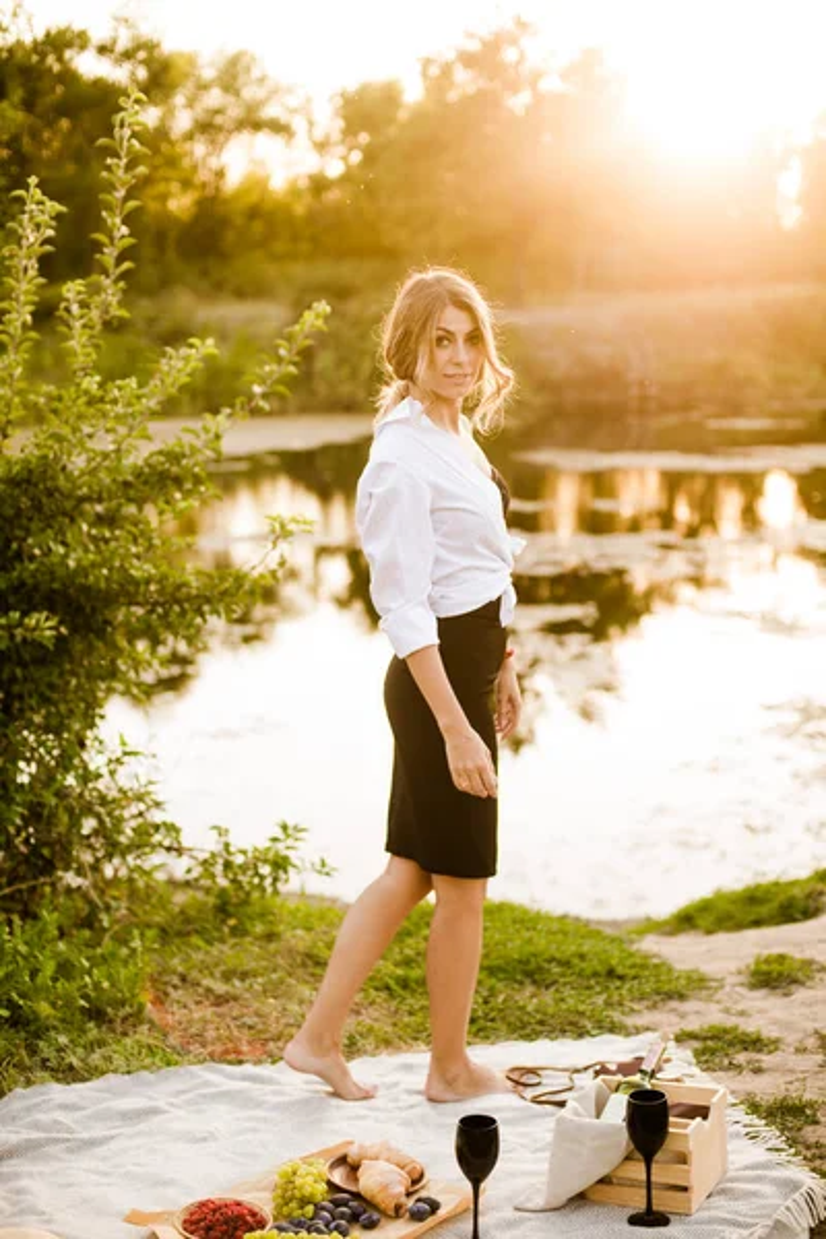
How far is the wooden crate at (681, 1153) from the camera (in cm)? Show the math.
Edges: (719, 1086), (634, 1211)
True size ≈ 26.1 cm
Apparent size = √((719 - 634)² + (1211 - 1086)²) = 151 px
Focal length ≈ 1670 px
Depth = focal length × true size / apparent size = 1670 × 26.1 / 151 = 288.7 cm
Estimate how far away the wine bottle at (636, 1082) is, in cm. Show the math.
Edges: (666, 1040), (604, 1120)
True size ≈ 18.3 cm
Apparent size = √((666 - 604)² + (1120 - 1040)²) = 101 px
Depth = focal length × true size / apparent size = 1670 × 18.3 / 101 = 302.6 cm
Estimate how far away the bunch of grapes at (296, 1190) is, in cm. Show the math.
Edges: (298, 1160), (298, 1218)
True size ≈ 9.9 cm
Apparent size = 1218 - 1160 = 58 px
Depth = focal length × true size / apparent size = 1670 × 9.9 / 58 = 285.1 cm
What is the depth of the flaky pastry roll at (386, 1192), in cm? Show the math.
Edges: (385, 1160), (385, 1216)
True size ≈ 9.6 cm
Apparent size = 1216 - 1160 = 56 px
Depth = focal length × true size / apparent size = 1670 × 9.6 / 56 = 286.3 cm
